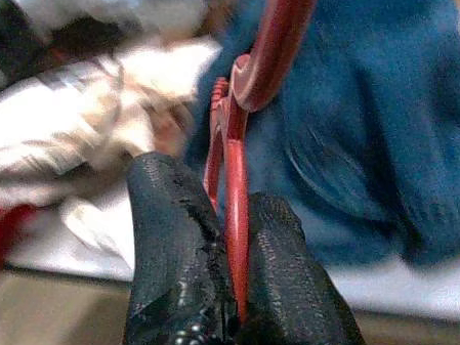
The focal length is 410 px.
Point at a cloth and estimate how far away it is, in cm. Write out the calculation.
Pixel: (386, 139)
Opposite edges: (333, 263), (457, 13)
Size in the image = √((457 - 333)² + (263 - 13)²) = 279 px
Actual size ≈ 18.1 cm
Distance = focal length · actual size / size in the image = 410 · 18.1 / 279 = 26.6 cm
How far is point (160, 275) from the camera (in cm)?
6.1
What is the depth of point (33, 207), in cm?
48.7
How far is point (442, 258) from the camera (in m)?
0.26
